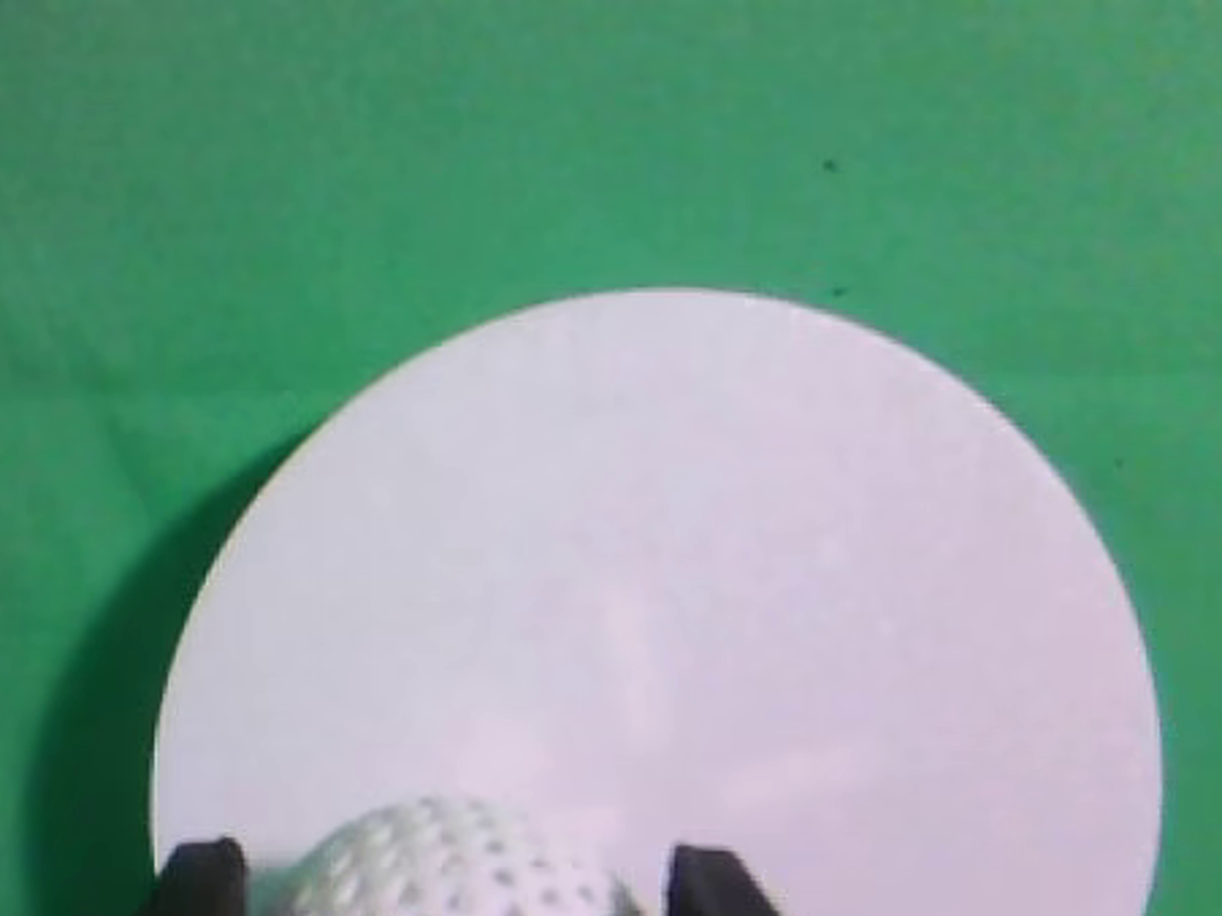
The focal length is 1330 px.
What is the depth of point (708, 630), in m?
0.163
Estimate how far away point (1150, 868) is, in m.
0.164
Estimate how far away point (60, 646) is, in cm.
17.9
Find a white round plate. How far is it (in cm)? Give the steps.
Position in the image: (654, 567)
Opposite edges: (251, 510), (1160, 800)
Apparent span = √((1160 - 251)² + (800 - 510)²) = 954 px
True span ≈ 11.6 cm
Depth = focal length × true span / apparent span = 1330 × 11.6 / 954 = 16.2 cm
